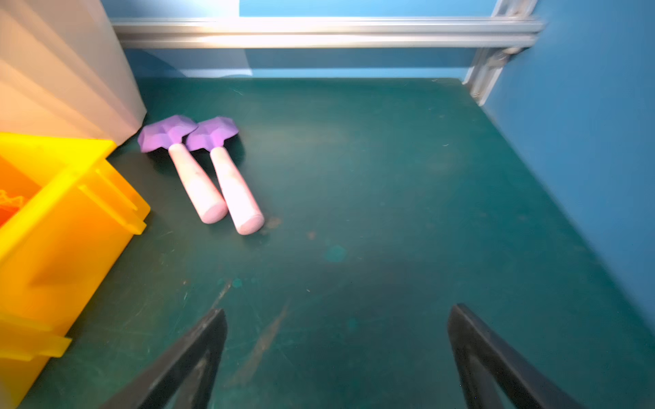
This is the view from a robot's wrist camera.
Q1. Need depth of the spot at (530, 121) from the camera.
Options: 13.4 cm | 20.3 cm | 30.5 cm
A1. 30.5 cm

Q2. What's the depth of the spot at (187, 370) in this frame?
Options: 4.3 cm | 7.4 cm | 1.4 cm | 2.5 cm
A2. 7.4 cm

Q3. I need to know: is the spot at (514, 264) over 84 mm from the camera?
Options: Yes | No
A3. Yes

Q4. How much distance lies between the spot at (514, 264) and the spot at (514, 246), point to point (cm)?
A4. 1.8 cm

